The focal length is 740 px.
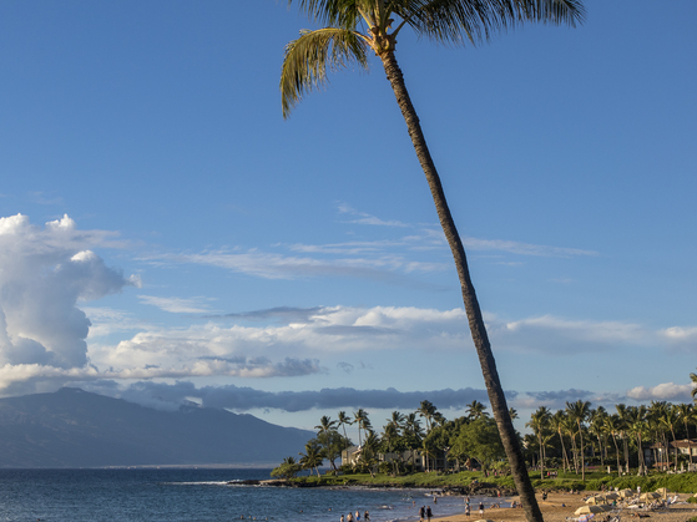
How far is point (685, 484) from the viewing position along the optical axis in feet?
267

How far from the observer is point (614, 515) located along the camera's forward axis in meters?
56.1

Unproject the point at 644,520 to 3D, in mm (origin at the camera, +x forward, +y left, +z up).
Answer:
(54587, -20357, -17934)

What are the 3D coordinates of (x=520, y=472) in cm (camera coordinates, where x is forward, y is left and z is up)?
(1139, -250, -311)

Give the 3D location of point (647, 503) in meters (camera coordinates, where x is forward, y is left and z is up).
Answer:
(68.01, -25.70, -20.95)

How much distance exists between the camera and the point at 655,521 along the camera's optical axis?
53.4 metres

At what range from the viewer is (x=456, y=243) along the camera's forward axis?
12.2m

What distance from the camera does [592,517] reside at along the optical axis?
5263 cm

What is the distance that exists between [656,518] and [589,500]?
1572 cm

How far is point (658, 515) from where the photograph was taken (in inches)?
2286

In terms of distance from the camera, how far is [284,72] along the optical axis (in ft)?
43.4

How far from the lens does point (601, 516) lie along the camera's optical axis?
188 feet

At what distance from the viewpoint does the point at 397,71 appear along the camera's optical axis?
1255 centimetres
